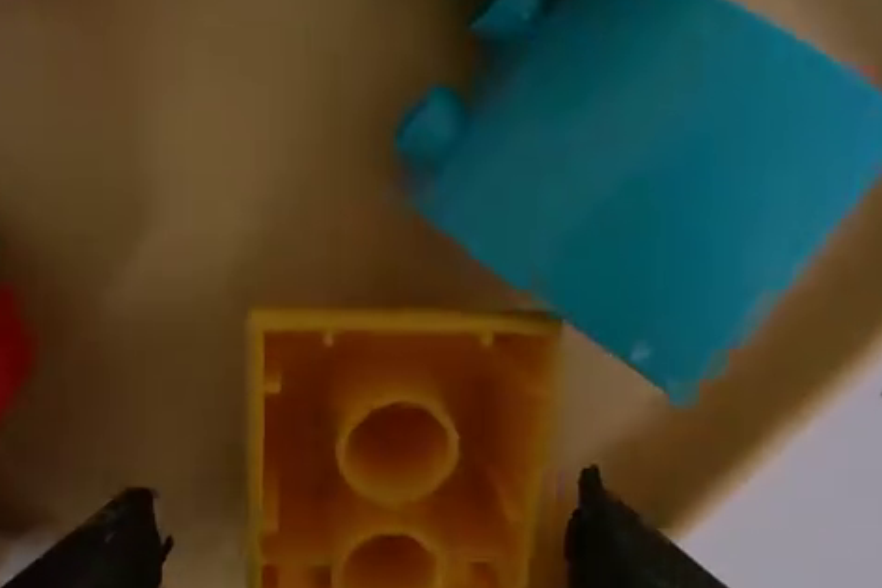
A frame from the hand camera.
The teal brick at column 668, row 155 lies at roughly 68 millimeters from the camera.
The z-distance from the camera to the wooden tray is 87 millimeters.
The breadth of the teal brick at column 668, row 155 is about 42 millimeters.
